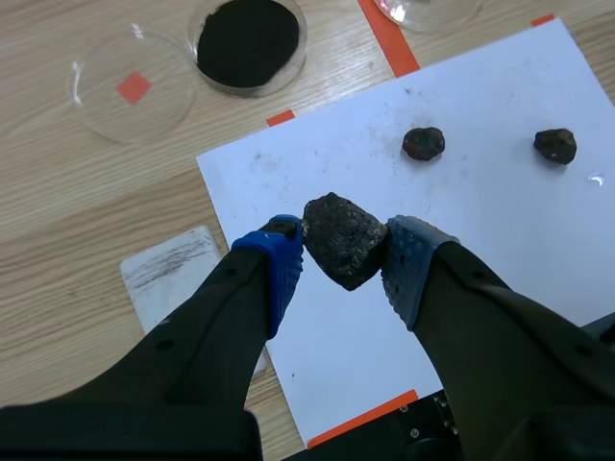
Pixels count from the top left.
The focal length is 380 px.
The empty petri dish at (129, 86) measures 92 millimeters across.
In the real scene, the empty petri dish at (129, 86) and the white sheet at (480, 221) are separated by 273 millimeters, point to point.
